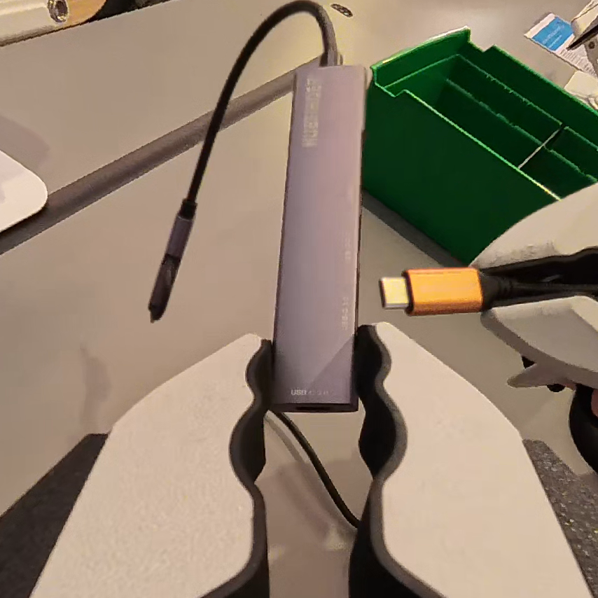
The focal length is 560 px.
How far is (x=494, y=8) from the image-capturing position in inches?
46.41

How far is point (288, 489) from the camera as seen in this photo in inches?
12.50

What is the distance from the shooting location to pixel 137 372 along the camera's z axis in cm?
34.3

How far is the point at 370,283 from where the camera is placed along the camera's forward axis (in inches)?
18.38

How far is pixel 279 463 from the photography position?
32.8 cm

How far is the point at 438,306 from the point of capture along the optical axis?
0.470 feet

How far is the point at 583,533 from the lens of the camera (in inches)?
2.83

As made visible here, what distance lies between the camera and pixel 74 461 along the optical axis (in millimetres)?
86

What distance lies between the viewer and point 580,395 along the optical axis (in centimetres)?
41.8
